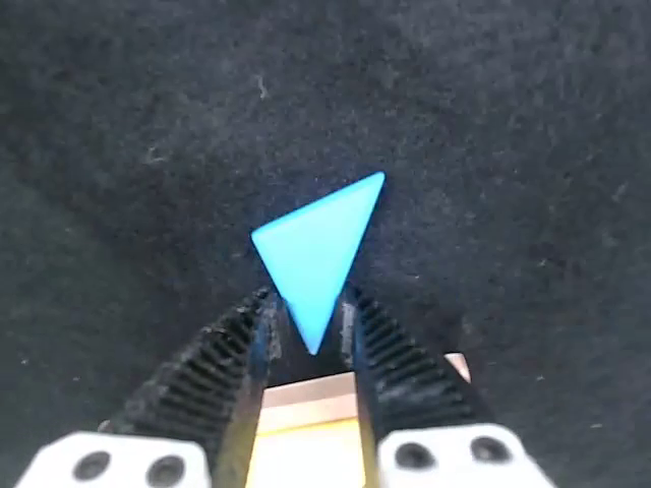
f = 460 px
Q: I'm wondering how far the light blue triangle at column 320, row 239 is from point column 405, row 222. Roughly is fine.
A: 1 inch
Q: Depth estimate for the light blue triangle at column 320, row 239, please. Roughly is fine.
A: 5 inches
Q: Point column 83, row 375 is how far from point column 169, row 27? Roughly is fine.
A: 4 inches
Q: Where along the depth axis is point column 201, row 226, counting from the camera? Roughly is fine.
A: 5 inches
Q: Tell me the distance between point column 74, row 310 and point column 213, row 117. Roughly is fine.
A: 3 inches
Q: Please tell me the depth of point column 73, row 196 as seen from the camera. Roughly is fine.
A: 5 inches
